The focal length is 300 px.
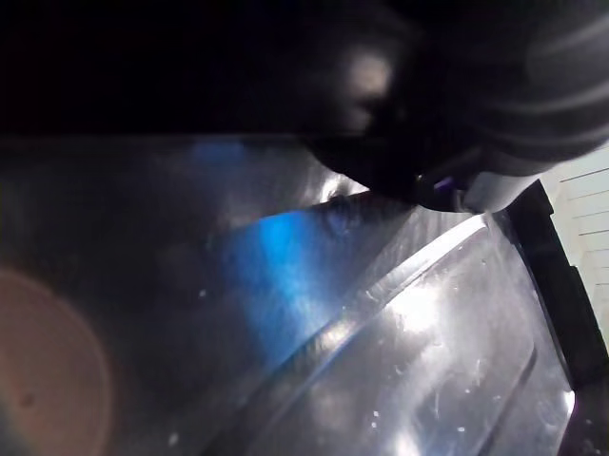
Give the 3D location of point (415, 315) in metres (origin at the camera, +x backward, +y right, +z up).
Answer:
(-0.125, 0.044, -0.030)

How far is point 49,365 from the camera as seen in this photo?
0.05 meters

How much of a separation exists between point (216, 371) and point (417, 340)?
8.8cm

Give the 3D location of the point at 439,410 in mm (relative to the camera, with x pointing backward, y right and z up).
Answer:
(-127, 55, -71)

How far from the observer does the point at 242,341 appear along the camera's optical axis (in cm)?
6.6

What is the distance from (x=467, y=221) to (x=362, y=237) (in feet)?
0.33

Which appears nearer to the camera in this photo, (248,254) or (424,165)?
(248,254)

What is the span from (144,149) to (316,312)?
0.06 meters

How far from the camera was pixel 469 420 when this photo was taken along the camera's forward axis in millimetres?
141

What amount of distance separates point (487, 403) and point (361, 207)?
0.13 m

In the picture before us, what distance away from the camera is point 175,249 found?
61 millimetres

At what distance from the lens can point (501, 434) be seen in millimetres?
154

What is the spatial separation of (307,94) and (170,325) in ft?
0.19

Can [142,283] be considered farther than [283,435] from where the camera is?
No

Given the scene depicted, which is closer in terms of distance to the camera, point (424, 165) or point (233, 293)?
point (233, 293)

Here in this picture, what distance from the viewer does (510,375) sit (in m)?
0.17

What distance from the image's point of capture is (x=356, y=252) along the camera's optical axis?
4.05 inches

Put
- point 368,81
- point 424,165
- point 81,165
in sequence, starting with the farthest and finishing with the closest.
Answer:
point 424,165
point 368,81
point 81,165

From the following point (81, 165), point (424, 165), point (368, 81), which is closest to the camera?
point (81, 165)

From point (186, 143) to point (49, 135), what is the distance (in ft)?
0.08

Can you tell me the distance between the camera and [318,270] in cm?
8.4

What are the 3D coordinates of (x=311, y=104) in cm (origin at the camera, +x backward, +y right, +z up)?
(-7.7, 0.0, 3.6)

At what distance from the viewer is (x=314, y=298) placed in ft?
0.26
